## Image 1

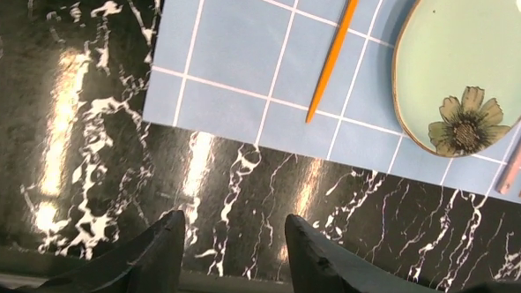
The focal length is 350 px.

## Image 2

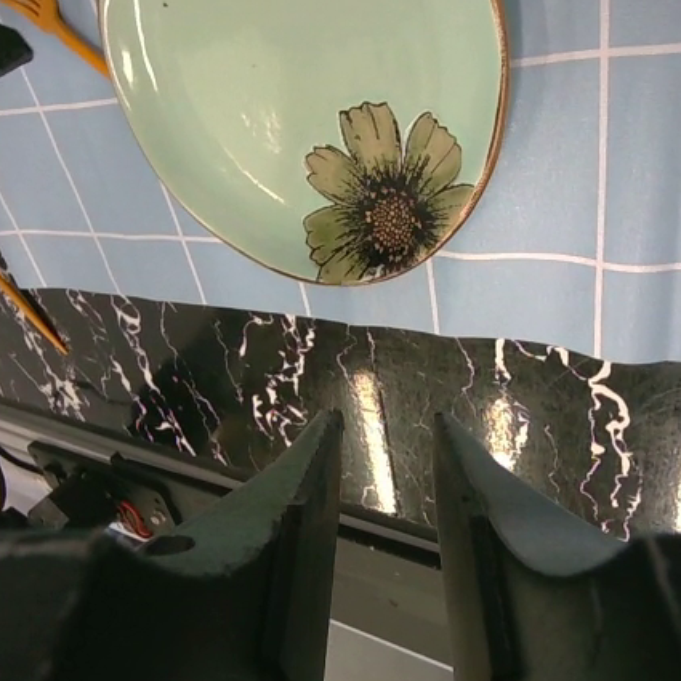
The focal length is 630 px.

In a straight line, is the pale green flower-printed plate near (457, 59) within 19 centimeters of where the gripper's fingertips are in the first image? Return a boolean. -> False
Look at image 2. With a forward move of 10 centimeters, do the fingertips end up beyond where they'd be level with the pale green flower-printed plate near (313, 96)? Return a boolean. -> False
